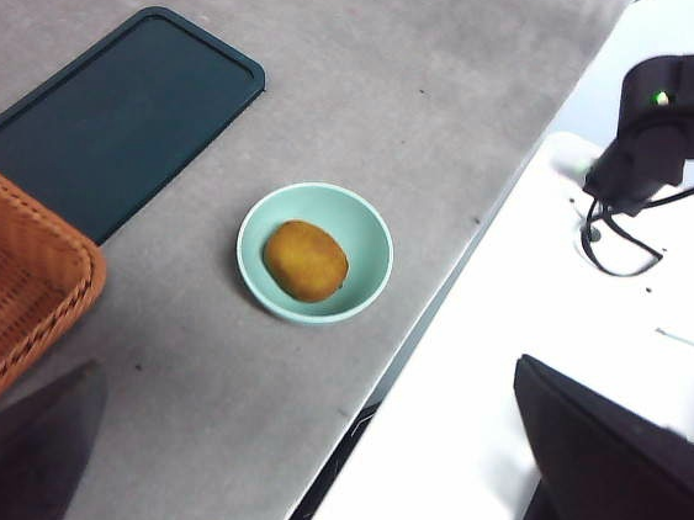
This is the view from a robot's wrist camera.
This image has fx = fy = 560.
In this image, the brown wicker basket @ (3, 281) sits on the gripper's left.
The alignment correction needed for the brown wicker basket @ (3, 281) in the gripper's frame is 9.5 in left and 4.5 in down.
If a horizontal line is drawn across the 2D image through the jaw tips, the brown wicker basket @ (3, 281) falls above it.
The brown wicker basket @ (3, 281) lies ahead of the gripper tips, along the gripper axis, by 11.5 in.
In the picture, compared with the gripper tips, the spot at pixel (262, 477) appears lower.
